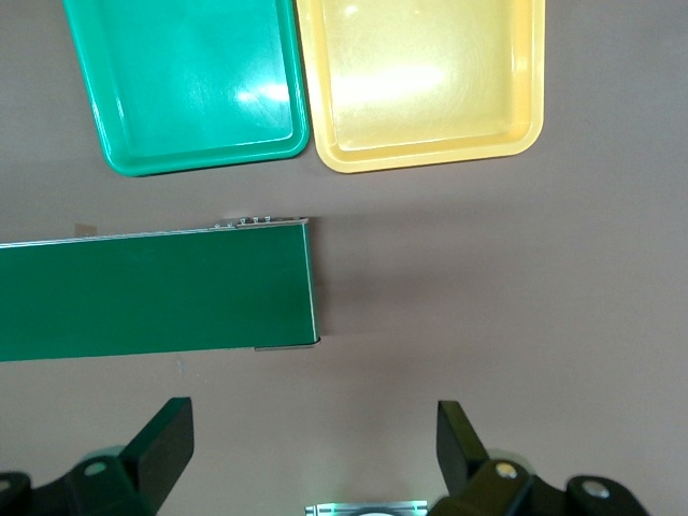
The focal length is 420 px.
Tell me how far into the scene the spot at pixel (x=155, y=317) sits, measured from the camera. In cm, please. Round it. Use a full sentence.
From where the picture was taken, the spot at pixel (x=155, y=317) is about 51 cm away.
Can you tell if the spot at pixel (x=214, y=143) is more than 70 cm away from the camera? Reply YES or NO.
NO
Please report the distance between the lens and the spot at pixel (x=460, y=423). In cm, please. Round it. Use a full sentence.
Seen from the camera, the spot at pixel (x=460, y=423) lies at a depth of 13 cm.
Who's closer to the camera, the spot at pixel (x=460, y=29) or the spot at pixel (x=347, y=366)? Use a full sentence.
Comparing the spot at pixel (x=460, y=29) with the spot at pixel (x=347, y=366), the nearer to the camera is the spot at pixel (x=460, y=29).
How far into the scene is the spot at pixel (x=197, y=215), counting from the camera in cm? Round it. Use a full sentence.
The distance between the lens and the spot at pixel (x=197, y=215) is 55 cm.
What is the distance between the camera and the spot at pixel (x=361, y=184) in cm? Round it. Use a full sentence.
The distance between the camera and the spot at pixel (x=361, y=184) comes out to 53 cm.
